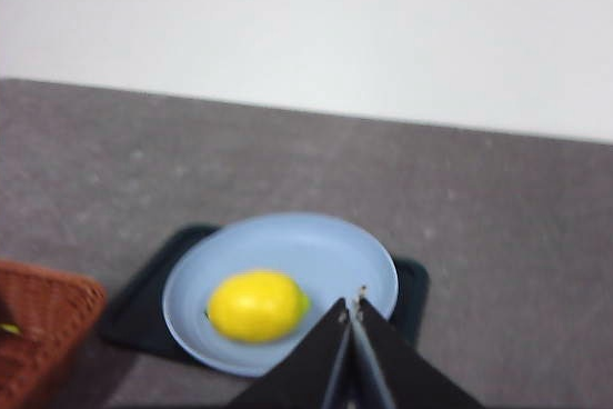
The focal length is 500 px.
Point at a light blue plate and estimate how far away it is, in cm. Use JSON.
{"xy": [327, 253], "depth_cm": 50.1}
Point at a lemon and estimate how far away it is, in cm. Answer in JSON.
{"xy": [258, 305], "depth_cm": 38.6}
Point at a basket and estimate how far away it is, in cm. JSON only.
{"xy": [56, 307], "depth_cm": 40.9}
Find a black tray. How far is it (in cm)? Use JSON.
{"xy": [132, 323], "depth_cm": 43.8}
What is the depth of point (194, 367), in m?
0.407
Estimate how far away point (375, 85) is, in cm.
76.9
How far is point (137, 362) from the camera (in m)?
0.410
